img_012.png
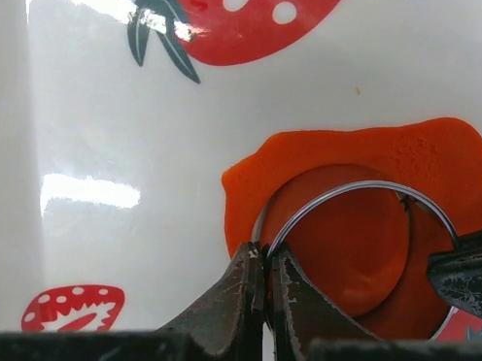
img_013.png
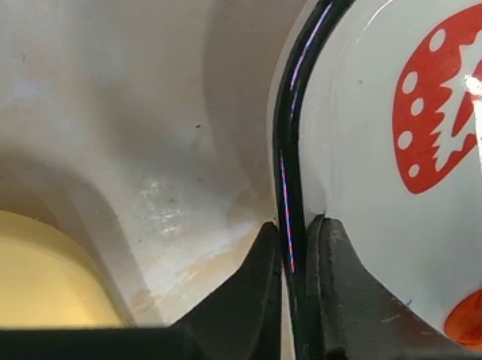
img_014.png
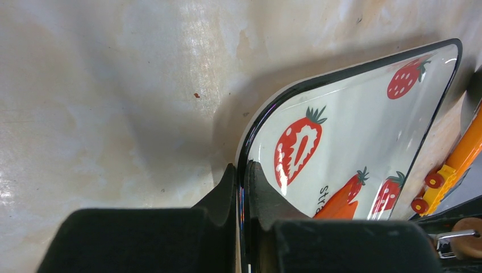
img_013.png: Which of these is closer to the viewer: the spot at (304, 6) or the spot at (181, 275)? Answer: the spot at (304, 6)
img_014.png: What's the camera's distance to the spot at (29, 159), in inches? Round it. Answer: 4 inches
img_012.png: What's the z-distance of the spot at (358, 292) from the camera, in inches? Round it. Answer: 6 inches
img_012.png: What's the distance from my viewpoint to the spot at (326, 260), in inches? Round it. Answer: 6 inches
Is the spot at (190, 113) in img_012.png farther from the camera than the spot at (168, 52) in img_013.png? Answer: yes
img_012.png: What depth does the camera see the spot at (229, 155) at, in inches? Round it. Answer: 6 inches
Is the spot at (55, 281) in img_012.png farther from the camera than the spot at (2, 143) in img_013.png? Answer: yes
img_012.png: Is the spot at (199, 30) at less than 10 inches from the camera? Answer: yes
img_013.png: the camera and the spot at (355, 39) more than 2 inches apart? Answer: yes
